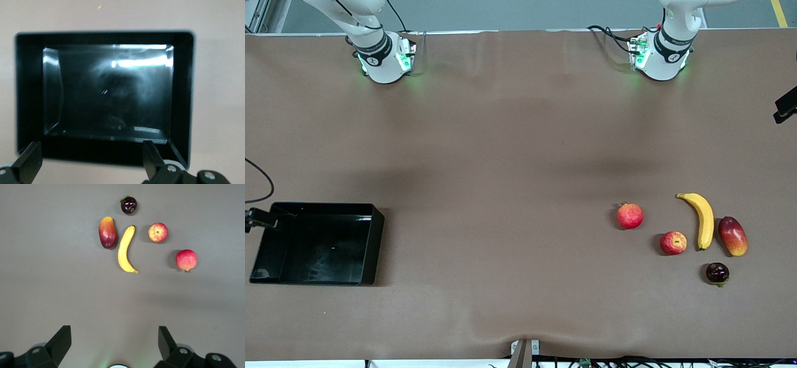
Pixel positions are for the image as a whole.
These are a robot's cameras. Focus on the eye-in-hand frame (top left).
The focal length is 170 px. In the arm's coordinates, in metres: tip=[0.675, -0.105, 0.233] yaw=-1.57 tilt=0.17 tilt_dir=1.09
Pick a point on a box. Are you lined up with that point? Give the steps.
Box: pixel (27, 89)
Going straight down, the gripper lands at: (114, 102)
Offset right in the image ≈ -0.181 m
Offset up in the image ≈ 0.036 m
Image right, in the arm's axes = (cos(yaw), sin(yaw)) = (cos(-1.57), sin(-1.57)) = (0.001, -1.000)
Image up, in the arm's axes = (-sin(yaw), cos(yaw)) = (1.000, 0.001)
Move = offset right × image right + offset up × image up = -0.181 × (0.001, -1.000) + 0.036 × (1.000, 0.001) = (0.036, 0.181) m
Goal = tip + move = (0.675, -0.105) + (0.036, 0.181) = (0.711, 0.076) m
Length of the move = √(0.036² + 0.181²) = 0.185 m
Lined up (within 0.02 m)? 0.185 ≥ 0.02, so no
